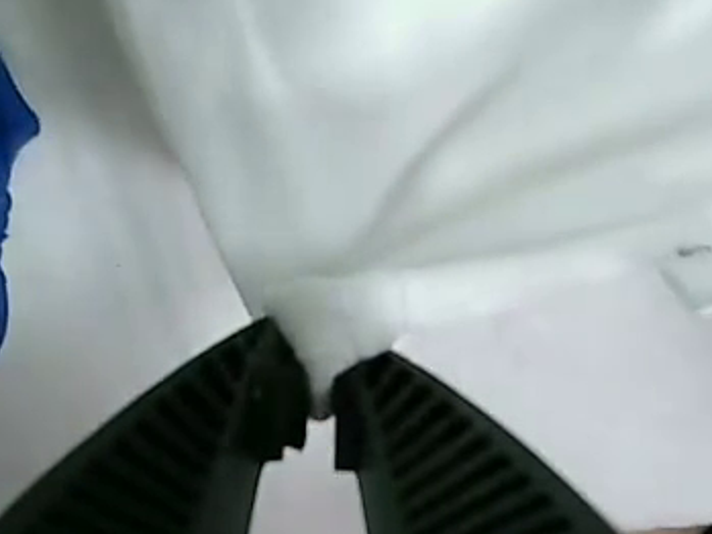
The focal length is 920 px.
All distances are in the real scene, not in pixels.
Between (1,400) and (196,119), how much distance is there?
0.09 meters

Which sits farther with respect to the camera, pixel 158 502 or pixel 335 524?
pixel 335 524

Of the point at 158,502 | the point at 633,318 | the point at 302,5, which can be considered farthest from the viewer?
the point at 633,318

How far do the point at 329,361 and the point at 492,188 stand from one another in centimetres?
5.6

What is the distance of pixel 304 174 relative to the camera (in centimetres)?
16.7

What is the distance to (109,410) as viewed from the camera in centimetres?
21.3

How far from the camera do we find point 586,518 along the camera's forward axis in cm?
9.7

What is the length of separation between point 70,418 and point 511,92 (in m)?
0.12

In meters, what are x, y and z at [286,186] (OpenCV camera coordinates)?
(-0.013, -0.015, 0.167)

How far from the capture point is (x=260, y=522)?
0.777ft

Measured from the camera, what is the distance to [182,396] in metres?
0.12

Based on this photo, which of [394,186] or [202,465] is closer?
[202,465]

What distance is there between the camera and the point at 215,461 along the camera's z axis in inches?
4.15

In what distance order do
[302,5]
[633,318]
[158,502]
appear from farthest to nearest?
[633,318] > [302,5] > [158,502]

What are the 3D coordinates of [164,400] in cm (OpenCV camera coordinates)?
(-2.4, 1.6, 11.4)

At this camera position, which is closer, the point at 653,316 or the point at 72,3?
the point at 72,3

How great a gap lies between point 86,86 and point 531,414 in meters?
0.13

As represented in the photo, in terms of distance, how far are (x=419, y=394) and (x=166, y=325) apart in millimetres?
95

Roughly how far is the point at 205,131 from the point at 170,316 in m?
0.05

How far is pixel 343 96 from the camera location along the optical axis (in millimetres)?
163

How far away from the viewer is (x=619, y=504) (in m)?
0.24

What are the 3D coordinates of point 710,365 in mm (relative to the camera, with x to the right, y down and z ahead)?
(84, 23, 219)

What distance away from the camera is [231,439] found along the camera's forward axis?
0.360 ft
